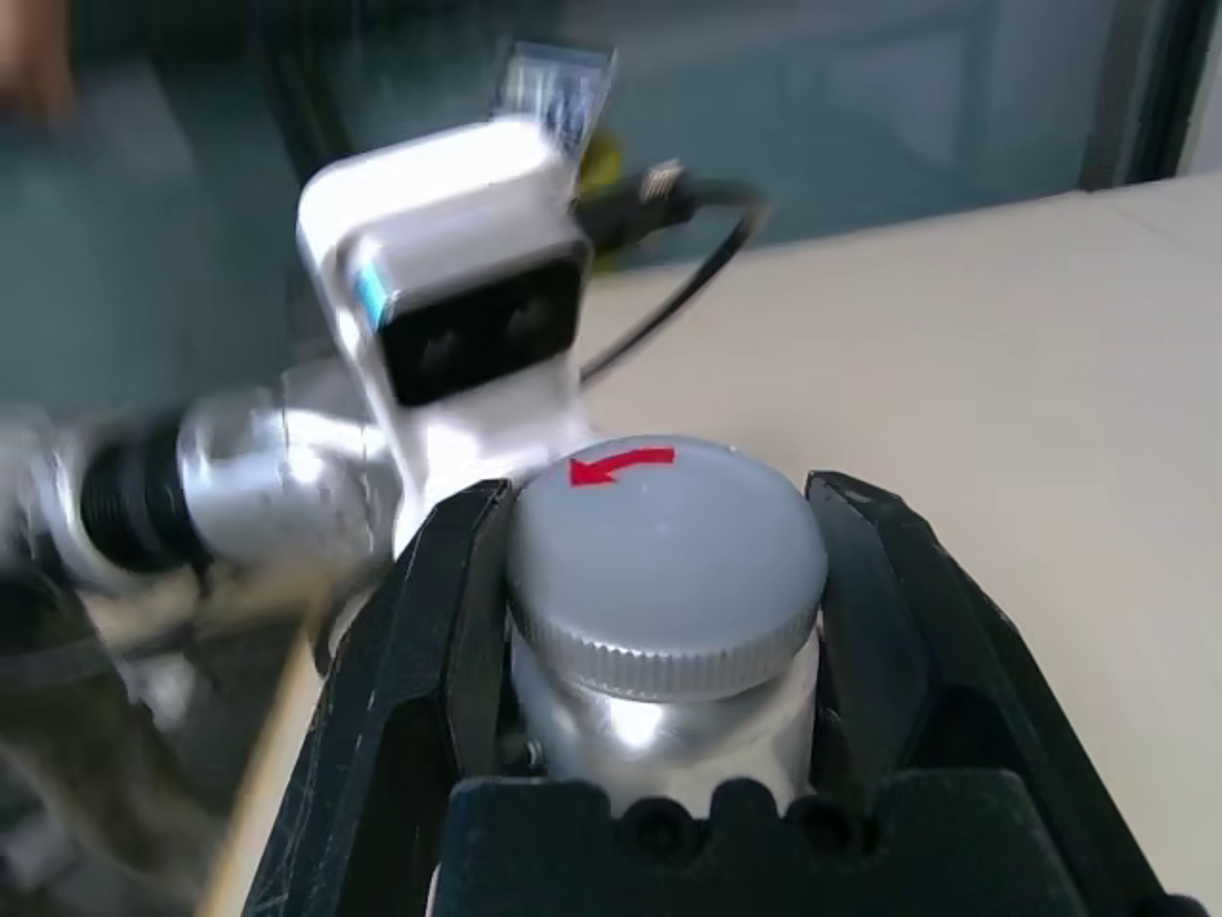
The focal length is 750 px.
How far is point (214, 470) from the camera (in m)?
0.25
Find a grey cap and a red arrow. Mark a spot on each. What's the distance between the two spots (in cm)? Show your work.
Grey cap: at (669, 553), depth: about 10.9 cm
Red arrow: at (613, 463), depth: about 12.7 cm
Gap in the image plane: about 1.5 cm
Depth gap = 12.7 - 10.9 = 1.8 cm
Total distance = sqrt(gap in the image plane^2 + depth gap^2) = sqrt(1.5^2 + 1.8^2) = 2.3 cm
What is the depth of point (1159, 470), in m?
0.36
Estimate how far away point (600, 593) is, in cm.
10.3
